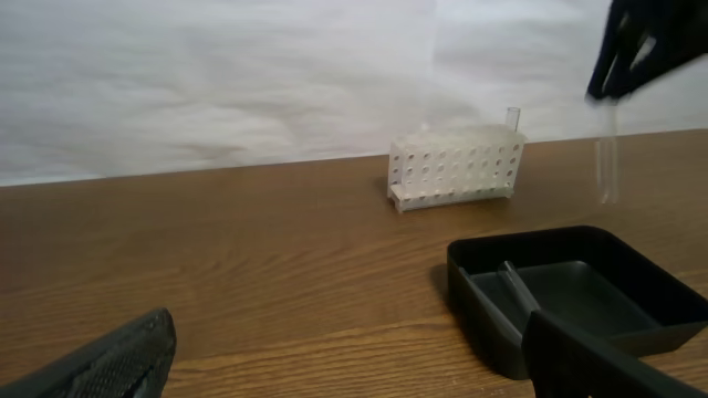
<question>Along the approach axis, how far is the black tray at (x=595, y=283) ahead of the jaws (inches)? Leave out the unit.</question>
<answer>9.1</answer>
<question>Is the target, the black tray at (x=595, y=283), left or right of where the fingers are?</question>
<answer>right</answer>
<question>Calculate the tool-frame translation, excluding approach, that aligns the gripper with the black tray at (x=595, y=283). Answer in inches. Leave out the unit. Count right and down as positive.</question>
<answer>[9.5, 6.5]</answer>
